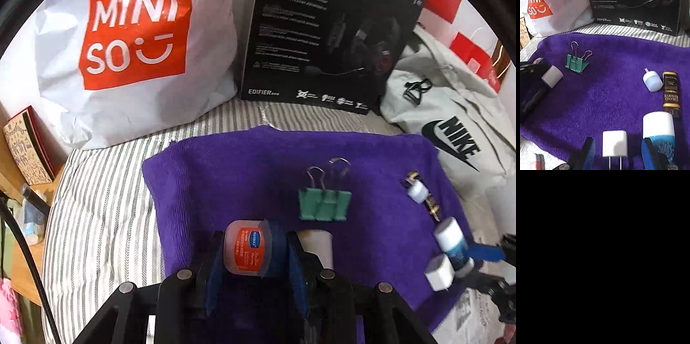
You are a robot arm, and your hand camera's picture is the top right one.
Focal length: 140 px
Out of the black tube near (534, 101) and the blue-and-white balm stick near (658, 126), which is closer in? Tell me briefly.
Answer: I'd say the blue-and-white balm stick.
Range to the white roll near (552, 76)? Tell me briefly.
Answer: Around 21.6 cm.
What does the small white bulb near (653, 81) measure across? Tell me briefly.
Answer: Maybe 2.4 cm.
